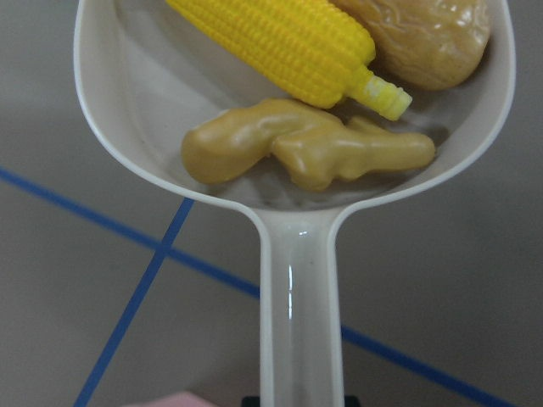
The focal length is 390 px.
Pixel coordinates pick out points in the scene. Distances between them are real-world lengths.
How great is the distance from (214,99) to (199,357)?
0.213m

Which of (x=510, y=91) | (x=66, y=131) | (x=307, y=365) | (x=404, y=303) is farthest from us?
(x=66, y=131)

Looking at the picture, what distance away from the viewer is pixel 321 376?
13.4 centimetres

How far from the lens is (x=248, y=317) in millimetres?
326

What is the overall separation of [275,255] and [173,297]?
0.713ft

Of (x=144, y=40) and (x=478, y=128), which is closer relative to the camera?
(x=478, y=128)

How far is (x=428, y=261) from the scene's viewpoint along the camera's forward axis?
326 mm

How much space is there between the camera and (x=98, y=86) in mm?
188

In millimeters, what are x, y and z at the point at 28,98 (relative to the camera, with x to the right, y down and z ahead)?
(-245, -108, 396)

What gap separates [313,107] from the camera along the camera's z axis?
0.188 metres

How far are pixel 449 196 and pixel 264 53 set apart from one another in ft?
0.747

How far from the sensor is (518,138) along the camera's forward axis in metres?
0.346

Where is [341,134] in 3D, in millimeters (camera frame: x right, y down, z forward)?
(31, -32, 177)

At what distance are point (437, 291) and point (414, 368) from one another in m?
0.063

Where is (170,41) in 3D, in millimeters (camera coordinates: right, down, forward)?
(-55, -90, 216)

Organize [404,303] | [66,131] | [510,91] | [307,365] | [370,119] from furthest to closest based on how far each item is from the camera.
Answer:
1. [66,131]
2. [404,303]
3. [370,119]
4. [510,91]
5. [307,365]

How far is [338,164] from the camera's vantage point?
0.578 ft

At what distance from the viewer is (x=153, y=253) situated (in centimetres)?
34.6

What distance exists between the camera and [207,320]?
32.8 centimetres

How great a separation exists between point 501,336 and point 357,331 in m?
0.111

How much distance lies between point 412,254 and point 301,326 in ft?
0.711

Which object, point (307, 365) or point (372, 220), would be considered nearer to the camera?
point (307, 365)

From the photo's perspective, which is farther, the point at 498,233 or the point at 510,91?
the point at 498,233
